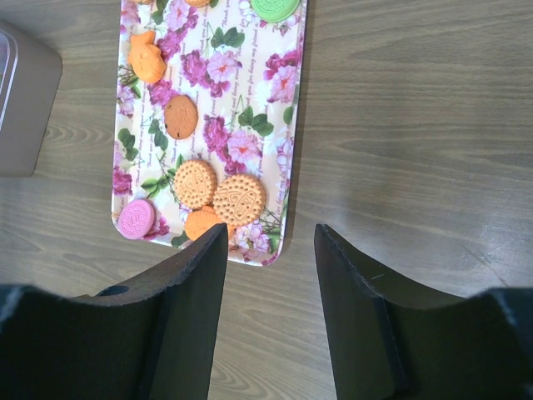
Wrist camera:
Q1. From the fingertips, how far forward (along the gripper axis) is the tray at pixel (251, 142)? Give it in mm. Just the number.
A1. 151

Q2. What lateral correction lines the TCP up with the tray at pixel (251, 142)? Give it in mm.
A2. left by 16

